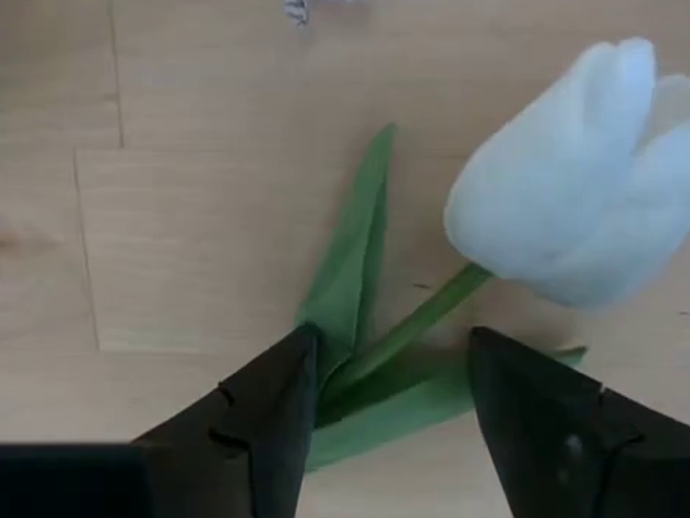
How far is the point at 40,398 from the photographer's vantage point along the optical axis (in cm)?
11.6

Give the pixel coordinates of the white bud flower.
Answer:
[604, 170]

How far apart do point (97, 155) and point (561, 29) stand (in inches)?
3.84

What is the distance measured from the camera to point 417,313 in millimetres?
107

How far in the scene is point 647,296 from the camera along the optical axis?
0.352 feet

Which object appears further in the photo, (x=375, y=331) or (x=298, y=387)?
(x=375, y=331)

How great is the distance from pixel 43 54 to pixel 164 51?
0.080 feet

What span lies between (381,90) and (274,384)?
0.199 ft

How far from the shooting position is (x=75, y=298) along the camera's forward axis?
4.29 inches

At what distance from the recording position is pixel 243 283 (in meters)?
0.108

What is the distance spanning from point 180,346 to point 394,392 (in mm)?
51

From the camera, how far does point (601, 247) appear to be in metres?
0.079

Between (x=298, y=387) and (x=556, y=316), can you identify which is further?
(x=556, y=316)

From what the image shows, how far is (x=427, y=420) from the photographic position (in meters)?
0.112

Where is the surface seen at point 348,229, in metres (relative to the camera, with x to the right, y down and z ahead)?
(0.001, -0.006, 0.103)

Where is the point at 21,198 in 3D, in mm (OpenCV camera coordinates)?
(-70, -13, 103)

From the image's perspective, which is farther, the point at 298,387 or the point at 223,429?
the point at 298,387

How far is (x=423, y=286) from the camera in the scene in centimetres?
10.7
